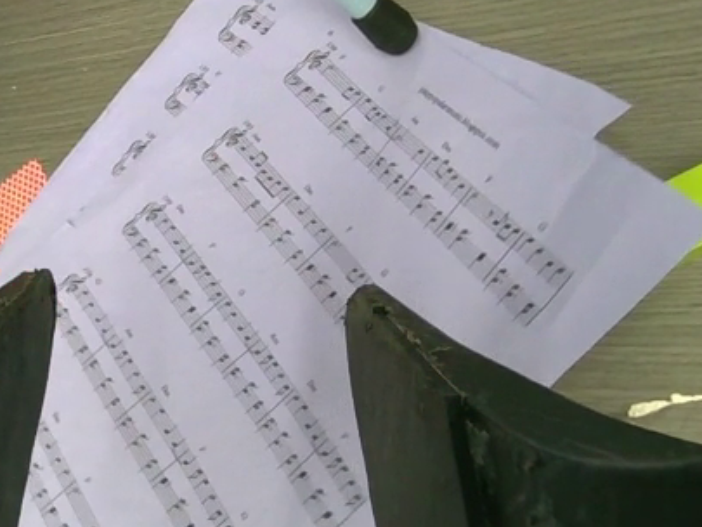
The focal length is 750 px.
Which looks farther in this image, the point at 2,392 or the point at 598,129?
the point at 598,129

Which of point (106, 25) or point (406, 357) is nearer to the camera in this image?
point (406, 357)

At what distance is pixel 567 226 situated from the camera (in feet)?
0.873

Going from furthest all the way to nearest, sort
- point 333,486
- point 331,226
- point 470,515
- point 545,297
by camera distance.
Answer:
point 331,226, point 333,486, point 545,297, point 470,515

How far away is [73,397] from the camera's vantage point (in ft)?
1.083

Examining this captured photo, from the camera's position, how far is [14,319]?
11.5cm

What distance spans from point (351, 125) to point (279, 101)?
37 millimetres

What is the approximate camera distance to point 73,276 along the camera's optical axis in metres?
0.345

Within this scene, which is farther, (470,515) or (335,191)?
(335,191)

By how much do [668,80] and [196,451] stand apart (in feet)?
0.779

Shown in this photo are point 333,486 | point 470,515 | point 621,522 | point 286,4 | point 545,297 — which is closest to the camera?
point 621,522

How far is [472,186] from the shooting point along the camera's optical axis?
0.296 metres

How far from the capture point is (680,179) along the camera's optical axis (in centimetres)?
28.0

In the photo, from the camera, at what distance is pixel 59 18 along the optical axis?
380mm

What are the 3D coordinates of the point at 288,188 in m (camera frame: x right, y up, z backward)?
(-0.028, 0.033, -0.330)

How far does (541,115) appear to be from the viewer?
31.1 cm

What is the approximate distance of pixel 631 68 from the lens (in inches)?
12.41

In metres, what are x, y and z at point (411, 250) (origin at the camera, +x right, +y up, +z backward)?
(0.022, 0.005, -0.296)

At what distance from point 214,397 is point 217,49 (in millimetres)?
165

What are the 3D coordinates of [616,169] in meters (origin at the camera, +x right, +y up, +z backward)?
(0.088, 0.033, -0.272)

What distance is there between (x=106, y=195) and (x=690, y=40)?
0.257 metres

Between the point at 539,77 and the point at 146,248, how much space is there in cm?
18.5

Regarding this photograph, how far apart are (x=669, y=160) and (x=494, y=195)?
0.234ft
